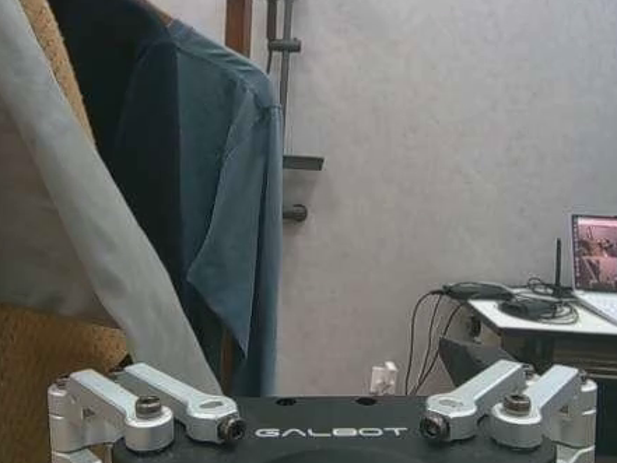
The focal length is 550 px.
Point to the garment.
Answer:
(220,160)

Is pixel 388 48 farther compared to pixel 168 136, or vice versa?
pixel 388 48

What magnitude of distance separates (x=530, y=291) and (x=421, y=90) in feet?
2.413

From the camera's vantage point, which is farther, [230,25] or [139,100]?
[230,25]

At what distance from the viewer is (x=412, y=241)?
1.881 metres

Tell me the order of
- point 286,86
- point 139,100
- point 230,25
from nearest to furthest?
point 139,100 < point 230,25 < point 286,86

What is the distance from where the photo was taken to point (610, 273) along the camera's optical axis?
1.669 meters

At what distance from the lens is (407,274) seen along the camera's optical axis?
1893mm

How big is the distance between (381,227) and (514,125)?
552mm

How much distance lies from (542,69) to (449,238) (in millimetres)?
631

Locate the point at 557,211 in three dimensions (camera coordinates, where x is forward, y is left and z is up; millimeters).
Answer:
(1875, -835, 66)

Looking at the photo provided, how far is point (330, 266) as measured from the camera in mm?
1887

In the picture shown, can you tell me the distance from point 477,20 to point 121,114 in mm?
1675

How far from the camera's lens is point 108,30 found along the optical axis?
0.410 meters

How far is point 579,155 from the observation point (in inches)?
73.02

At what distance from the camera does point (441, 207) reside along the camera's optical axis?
1.869 m

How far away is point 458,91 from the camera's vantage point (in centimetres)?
182.7

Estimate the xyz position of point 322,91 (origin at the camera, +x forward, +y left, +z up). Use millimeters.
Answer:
(1823, -46, 465)
